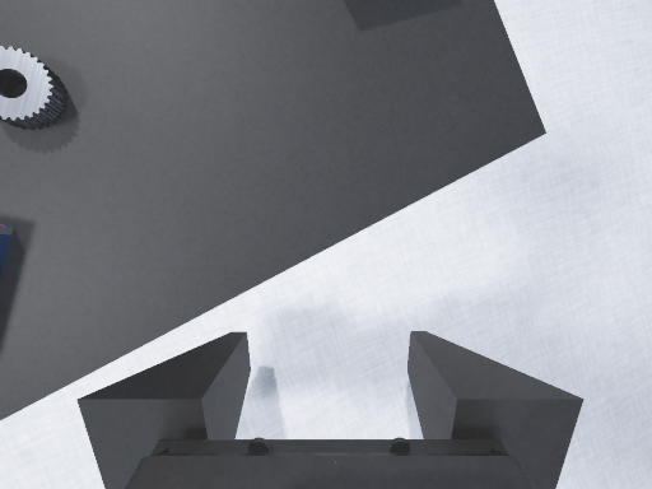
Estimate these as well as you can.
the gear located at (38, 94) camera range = 12.6 cm
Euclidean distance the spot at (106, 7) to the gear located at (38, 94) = 4.9 cm
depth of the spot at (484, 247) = 18.4 cm
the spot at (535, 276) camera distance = 19.2 cm
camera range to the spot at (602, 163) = 20.3 cm
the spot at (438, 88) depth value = 17.7 cm
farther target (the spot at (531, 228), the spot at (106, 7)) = the spot at (531, 228)
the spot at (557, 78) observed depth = 19.4 cm
